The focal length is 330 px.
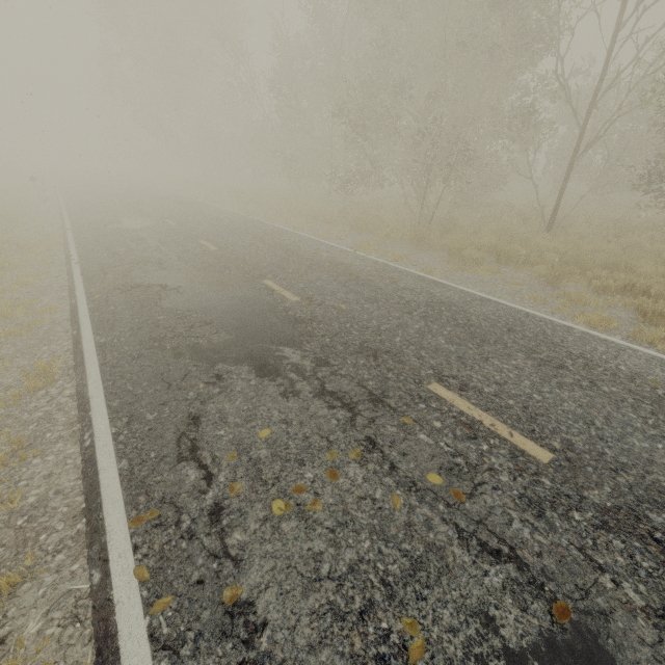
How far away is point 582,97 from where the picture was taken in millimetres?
18656

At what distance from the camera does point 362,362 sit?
488cm

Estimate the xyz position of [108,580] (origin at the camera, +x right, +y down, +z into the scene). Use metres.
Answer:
(-1.72, 1.91, 2.56)

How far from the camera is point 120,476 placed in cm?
335

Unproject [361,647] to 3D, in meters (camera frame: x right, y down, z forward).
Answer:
(0.18, 2.02, 2.13)

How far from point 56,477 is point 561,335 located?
24.1ft

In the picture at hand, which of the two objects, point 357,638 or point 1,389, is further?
point 1,389

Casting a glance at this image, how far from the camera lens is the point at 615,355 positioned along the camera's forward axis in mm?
5125

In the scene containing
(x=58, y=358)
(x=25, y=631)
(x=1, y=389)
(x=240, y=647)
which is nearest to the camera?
(x=240, y=647)

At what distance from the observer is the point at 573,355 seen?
16.7 ft

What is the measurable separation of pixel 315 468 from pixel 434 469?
3.85 ft

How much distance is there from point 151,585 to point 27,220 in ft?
69.4

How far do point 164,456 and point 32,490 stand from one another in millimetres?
1309

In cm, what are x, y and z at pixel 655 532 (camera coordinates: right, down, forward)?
(261, 162, 269)

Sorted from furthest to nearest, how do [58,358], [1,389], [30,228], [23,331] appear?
1. [30,228]
2. [23,331]
3. [58,358]
4. [1,389]

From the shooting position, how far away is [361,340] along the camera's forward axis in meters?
5.43

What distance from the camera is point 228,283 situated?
7824mm

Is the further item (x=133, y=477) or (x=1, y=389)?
(x=1, y=389)

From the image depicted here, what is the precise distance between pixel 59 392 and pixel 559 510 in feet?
20.2

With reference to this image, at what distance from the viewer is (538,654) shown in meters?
2.07

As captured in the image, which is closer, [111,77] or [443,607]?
[443,607]
